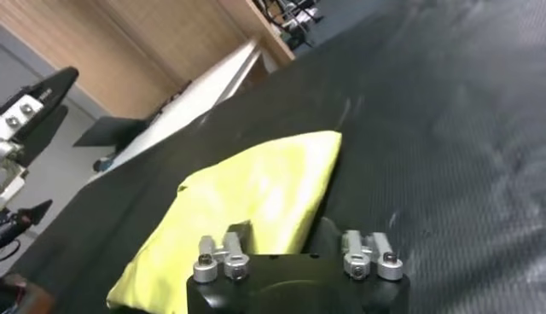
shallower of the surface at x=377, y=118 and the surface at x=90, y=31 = surface at x=377, y=118
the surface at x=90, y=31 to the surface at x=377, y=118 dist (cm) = 215.5
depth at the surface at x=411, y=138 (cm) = 22.2
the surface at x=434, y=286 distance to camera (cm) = 14.8
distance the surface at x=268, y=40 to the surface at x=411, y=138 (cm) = 113.1
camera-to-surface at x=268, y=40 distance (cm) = 122.3
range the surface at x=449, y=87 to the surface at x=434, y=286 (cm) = 16.5
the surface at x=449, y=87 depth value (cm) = 23.2
